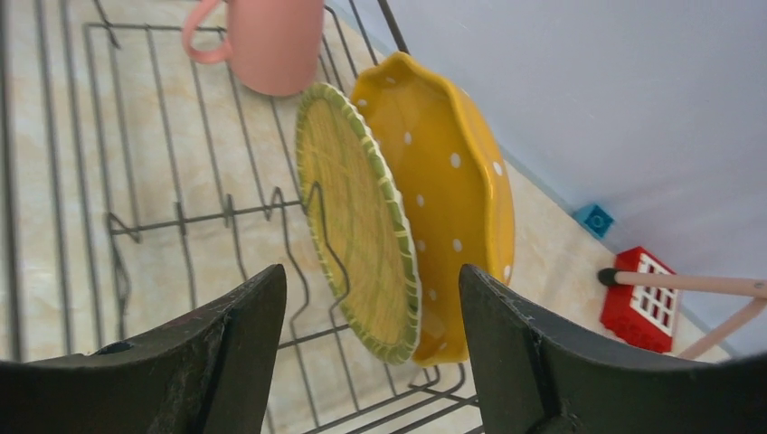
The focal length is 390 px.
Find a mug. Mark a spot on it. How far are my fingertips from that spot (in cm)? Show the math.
Where the fingertips would meet: at (373, 273), depth ≈ 14.9 cm
Mug: at (269, 45), depth ≈ 31.4 cm
Ahead = object depth − fingertip depth = 31.4 − 14.9 = 16.5 cm
Right of the fingertips ≈ -8.8 cm
Down from the fingertips ≈ -16.1 cm
Distance = √(ahead² + right² + down²) = √(16.5² + (-8.8)² + (-16.1)²) = 24.7 cm
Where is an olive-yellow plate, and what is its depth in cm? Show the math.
Location: (360, 234)
Edge pixels: (321, 84), (395, 364)
Size in the image = √((395 − 321)² + (364 − 84)²) = 290 px
Actual size ≈ 16.4 cm
Distance from the camera = focal length × actual size ÷ size in the image = 390 × 16.4 ÷ 290 = 22.1 cm
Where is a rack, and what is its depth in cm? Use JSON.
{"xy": [156, 226], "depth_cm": 30.3}
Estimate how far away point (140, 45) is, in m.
0.36
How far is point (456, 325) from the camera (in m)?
0.22
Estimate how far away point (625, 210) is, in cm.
45.8
